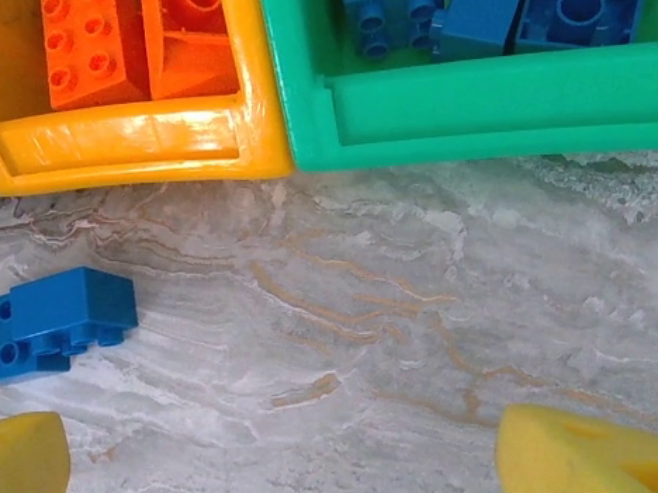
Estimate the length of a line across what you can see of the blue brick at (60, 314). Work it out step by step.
Real size ≈ 4.3 cm
Endpoints: (11, 327), (134, 297)
Apparent size = √((134 - 11)² + (327 - 297)²) = 127 px
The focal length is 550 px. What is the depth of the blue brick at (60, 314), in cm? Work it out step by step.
Depth = focal length · real size / apparent size = 550 · 4.3 / 127 = 18.6 cm
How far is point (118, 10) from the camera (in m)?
0.202
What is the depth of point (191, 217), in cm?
21.4
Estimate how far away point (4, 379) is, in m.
0.201
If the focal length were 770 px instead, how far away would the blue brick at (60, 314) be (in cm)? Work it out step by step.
Depth = focal length · real size / apparent size = 770 · 4.3 / 127 = 26.1 cm
